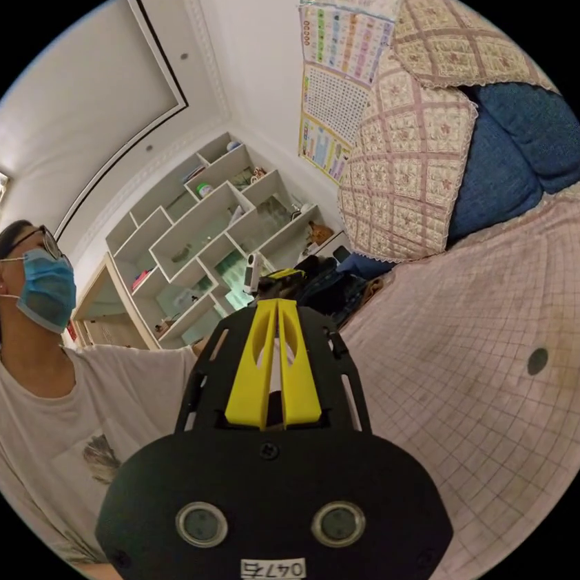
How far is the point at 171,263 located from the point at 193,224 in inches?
25.45

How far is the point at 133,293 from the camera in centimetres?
208.2

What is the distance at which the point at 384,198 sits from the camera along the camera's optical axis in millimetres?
850

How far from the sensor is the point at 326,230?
2253mm

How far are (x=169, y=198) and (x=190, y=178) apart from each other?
0.69 m

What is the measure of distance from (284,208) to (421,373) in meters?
3.06

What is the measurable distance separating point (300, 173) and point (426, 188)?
1.92m

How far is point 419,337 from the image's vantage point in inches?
15.10

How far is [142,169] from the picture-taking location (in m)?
2.26

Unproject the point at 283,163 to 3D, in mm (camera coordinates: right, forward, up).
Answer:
(-76, 2206, 1625)

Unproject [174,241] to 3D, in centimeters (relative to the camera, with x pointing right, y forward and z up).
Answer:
(-160.8, 238.9, 70.0)

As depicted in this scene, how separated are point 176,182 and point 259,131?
1.50 meters

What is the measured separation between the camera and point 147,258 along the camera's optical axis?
268.0 centimetres

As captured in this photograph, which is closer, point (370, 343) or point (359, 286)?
point (370, 343)

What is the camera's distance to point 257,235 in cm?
278.4

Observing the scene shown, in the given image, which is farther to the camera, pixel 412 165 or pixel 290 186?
pixel 290 186

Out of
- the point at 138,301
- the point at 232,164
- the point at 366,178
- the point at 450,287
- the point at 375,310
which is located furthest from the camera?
the point at 232,164

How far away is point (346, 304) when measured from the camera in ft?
3.44

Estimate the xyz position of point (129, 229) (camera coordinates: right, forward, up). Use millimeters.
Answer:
(-2584, 2406, 1020)

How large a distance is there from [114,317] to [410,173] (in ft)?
13.22

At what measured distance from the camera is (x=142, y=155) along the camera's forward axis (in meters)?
2.10

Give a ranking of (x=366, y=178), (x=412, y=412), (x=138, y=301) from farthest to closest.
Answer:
(x=138, y=301) → (x=366, y=178) → (x=412, y=412)

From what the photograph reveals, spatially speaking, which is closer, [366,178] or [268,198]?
[366,178]
